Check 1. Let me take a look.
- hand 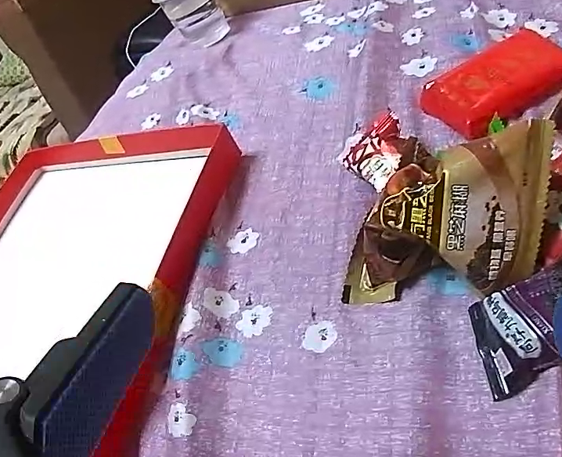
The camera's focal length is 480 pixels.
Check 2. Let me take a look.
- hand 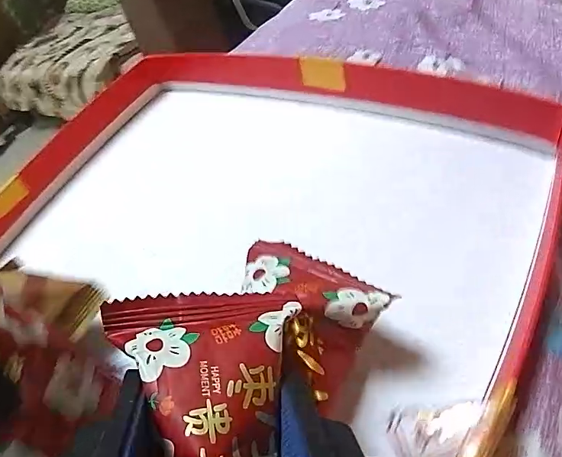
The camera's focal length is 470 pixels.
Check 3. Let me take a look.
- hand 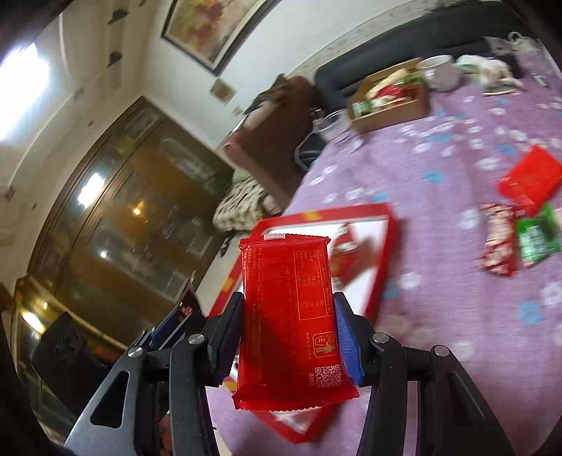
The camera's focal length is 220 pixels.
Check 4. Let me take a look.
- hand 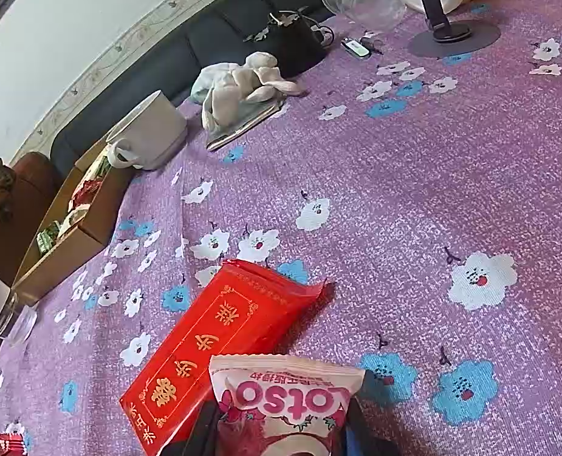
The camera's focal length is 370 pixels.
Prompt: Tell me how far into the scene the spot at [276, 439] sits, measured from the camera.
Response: 0.093 m.

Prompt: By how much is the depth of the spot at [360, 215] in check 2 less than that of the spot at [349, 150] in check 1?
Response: 0.097 m.

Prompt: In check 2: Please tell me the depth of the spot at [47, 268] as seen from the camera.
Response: 0.222 m.

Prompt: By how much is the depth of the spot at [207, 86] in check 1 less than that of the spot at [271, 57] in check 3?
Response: 0.952 m.

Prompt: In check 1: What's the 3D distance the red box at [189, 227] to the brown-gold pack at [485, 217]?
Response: 0.175 m.

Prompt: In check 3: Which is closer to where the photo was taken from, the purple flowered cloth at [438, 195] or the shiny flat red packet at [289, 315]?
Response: The shiny flat red packet.

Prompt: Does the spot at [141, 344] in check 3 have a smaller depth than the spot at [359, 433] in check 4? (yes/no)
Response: No.

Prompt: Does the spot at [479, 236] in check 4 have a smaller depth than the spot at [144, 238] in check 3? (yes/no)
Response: Yes.

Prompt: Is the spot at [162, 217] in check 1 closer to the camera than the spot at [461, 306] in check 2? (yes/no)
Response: No.

